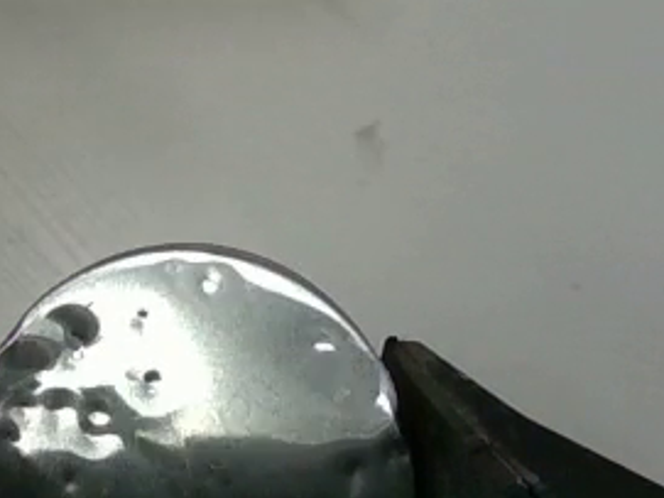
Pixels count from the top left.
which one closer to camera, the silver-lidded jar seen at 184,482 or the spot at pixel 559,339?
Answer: Pretty sure it's the silver-lidded jar seen at 184,482.
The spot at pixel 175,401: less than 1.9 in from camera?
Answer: No.
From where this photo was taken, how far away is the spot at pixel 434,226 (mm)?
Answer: Its depth is about 443 mm.
